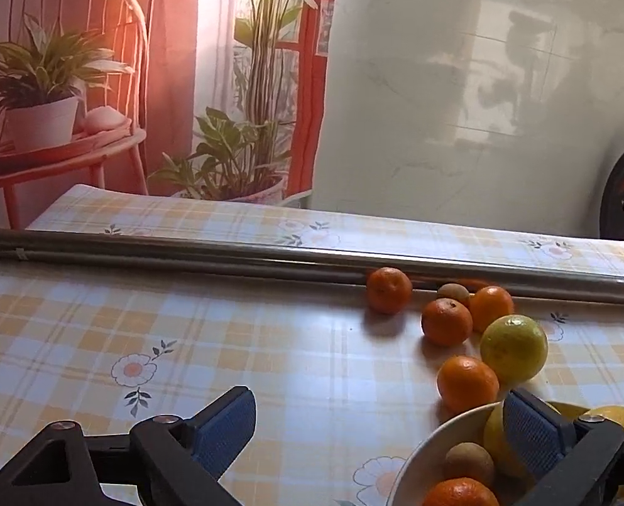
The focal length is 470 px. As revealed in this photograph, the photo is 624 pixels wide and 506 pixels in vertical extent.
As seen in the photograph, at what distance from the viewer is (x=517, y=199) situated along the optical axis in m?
1.496

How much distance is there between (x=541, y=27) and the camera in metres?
1.204

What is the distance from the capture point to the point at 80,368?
28.3 centimetres

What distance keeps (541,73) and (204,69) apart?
3.353ft

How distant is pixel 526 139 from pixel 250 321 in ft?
4.435

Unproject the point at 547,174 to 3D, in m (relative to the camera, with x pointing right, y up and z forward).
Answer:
(0.791, 0.278, 1.441)

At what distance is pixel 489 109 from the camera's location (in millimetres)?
1355

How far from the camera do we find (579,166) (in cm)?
141.0

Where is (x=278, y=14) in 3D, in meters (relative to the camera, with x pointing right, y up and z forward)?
(-0.091, 0.538, 0.967)

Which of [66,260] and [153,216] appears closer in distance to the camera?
[66,260]

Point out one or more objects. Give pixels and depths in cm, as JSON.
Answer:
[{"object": "small brown fruit", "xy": [469, 463], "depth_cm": 20.7}, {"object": "metal pole", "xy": [261, 258], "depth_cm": 37.9}, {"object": "checked tablecloth", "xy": [72, 336], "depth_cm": 30.9}, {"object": "white bowl", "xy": [418, 468], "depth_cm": 20.9}, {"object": "small brownish fruit", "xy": [454, 292], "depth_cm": 35.5}, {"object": "yellow-green orange", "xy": [513, 349], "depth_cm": 27.9}]

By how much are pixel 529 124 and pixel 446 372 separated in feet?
4.424

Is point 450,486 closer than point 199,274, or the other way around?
point 450,486

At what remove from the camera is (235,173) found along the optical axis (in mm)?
1088

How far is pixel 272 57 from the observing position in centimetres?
101.3

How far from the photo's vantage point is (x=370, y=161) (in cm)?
145.0

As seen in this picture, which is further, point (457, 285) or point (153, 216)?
point (153, 216)

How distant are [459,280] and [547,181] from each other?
130.1 centimetres
